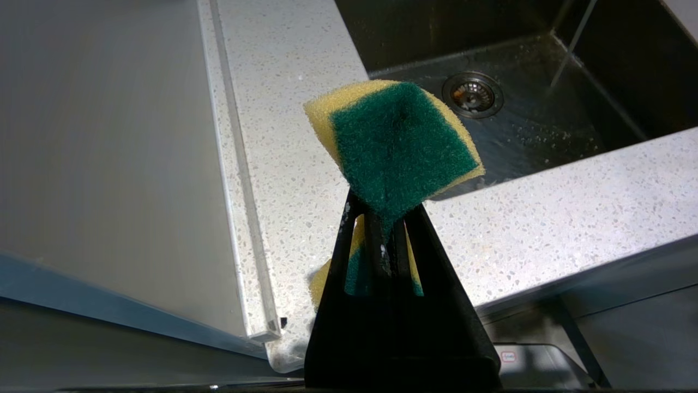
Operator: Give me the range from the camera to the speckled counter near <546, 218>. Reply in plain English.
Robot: From the lens, the speckled counter near <546, 218> is about 0.326 m away.
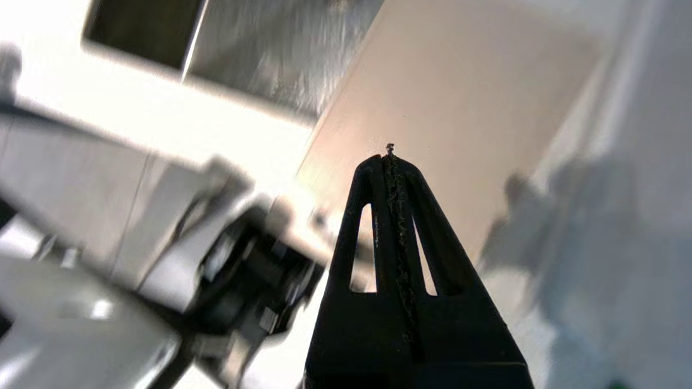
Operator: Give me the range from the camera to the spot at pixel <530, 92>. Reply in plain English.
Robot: From the lens, the spot at pixel <530, 92> is about 0.448 m away.
